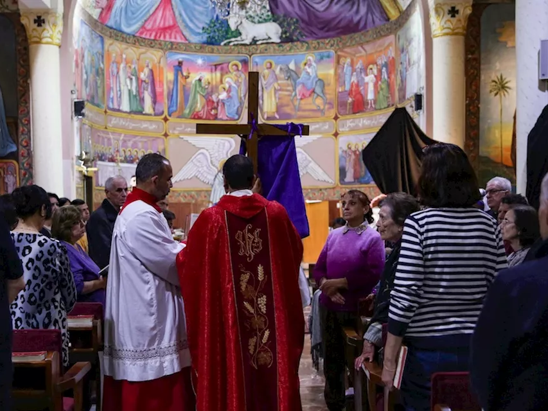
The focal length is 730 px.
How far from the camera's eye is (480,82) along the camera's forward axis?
12.3m

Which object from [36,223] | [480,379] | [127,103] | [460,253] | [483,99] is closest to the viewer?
[480,379]

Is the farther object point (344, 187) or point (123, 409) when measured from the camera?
point (344, 187)

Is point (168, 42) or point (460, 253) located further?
point (168, 42)

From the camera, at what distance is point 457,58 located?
12268 mm

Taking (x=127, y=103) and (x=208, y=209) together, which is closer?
(x=208, y=209)

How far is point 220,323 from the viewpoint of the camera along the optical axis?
425 centimetres

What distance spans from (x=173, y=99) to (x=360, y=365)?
14.8 m

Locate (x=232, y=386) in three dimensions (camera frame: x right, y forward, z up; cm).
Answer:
(-24, 420, -105)

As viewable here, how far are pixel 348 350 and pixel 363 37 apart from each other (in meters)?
13.3

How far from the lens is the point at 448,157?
298cm

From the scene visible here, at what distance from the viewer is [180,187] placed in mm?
17668

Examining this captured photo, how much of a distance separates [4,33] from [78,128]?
90.8 inches

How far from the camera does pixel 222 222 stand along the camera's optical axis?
4253 mm

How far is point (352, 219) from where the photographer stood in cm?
530

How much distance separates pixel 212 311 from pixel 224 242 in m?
0.41

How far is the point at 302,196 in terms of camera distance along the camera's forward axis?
506cm

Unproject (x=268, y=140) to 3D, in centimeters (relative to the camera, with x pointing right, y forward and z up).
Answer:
(-4, 501, 45)

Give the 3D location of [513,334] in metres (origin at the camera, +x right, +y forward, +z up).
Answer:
(0.60, 1.84, -0.32)

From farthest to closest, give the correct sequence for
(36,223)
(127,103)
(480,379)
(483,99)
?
(127,103) → (483,99) → (36,223) → (480,379)

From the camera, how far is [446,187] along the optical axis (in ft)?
9.82

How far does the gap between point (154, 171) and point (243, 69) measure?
47.4 ft

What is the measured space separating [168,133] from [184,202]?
5.68ft
